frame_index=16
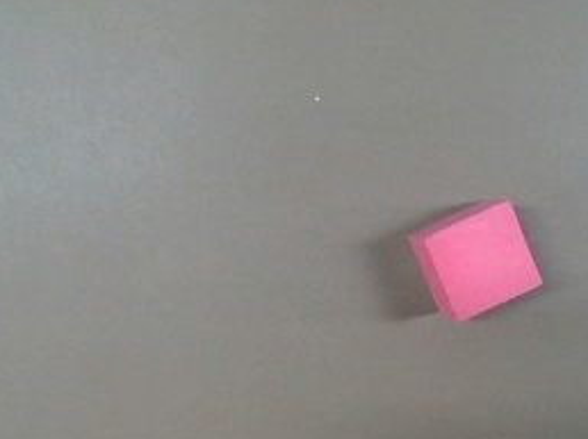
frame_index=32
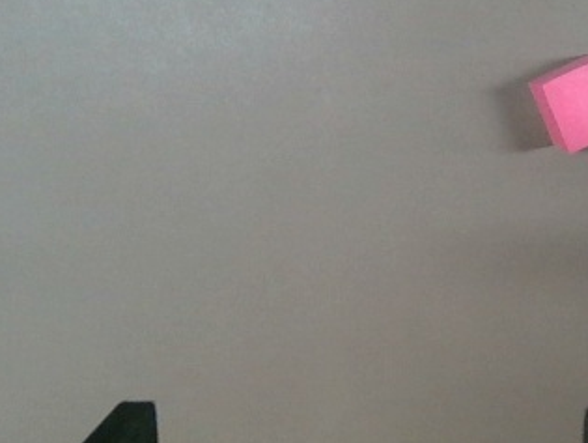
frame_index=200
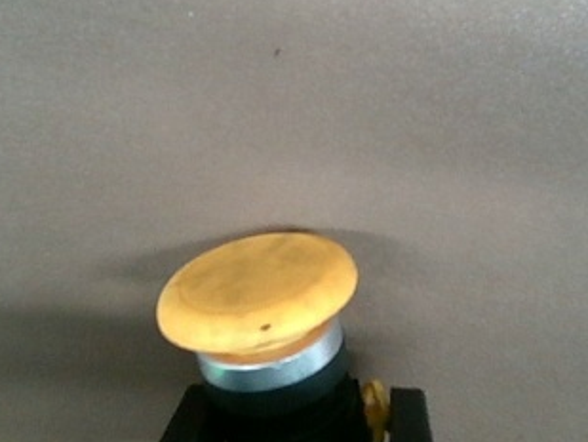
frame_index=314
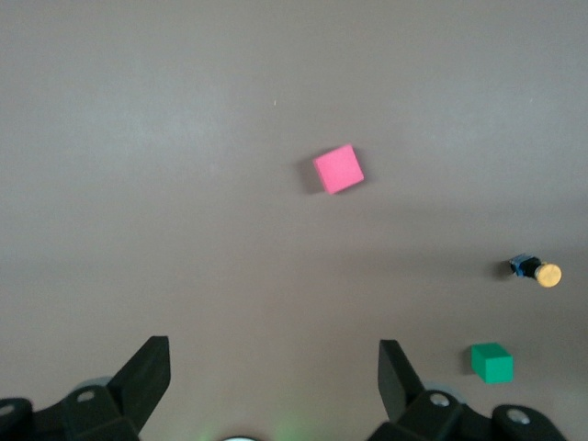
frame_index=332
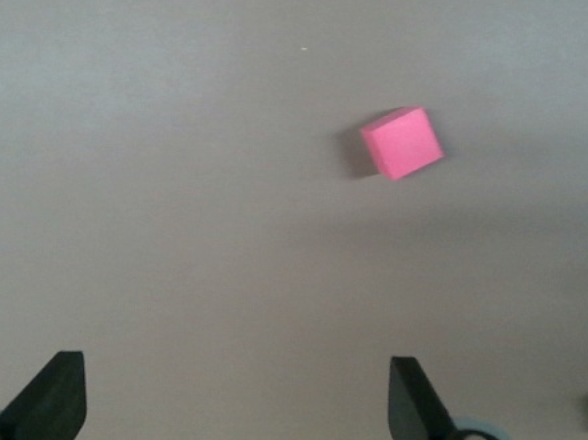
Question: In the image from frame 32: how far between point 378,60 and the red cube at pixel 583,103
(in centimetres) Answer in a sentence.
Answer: Going straight from point 378,60 to the red cube at pixel 583,103 covers 17.5 cm.

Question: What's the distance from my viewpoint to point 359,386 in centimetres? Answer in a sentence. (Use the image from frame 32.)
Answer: The camera sees point 359,386 at a depth of 66.8 cm.

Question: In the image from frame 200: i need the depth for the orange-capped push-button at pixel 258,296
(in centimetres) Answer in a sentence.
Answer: From the look of it, the orange-capped push-button at pixel 258,296 is 13.8 cm from the camera.

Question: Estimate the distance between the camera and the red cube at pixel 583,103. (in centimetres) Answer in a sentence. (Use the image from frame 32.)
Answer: From where the picture was taken, the red cube at pixel 583,103 is about 52.6 cm away.

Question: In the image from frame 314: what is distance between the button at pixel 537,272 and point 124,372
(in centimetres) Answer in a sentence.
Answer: As the crow flies, the button at pixel 537,272 to point 124,372 is 64.3 cm.

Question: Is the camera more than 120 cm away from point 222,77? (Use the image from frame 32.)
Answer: No

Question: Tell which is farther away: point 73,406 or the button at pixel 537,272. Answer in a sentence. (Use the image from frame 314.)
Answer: Between point 73,406 and the button at pixel 537,272, the more distant from the lens is the button at pixel 537,272.

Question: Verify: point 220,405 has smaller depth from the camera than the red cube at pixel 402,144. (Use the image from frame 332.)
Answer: No

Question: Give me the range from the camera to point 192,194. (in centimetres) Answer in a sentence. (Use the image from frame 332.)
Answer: From where the picture was taken, point 192,194 is about 61.1 cm away.

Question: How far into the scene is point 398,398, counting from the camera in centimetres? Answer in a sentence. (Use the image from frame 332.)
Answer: From the lens, point 398,398 is about 15.1 cm away.

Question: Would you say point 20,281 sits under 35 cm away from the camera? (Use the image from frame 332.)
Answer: No

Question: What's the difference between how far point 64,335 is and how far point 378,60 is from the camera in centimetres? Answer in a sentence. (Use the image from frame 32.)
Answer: Behind point 378,60, at a greater camera distance, sits point 64,335, by 9.8 cm.

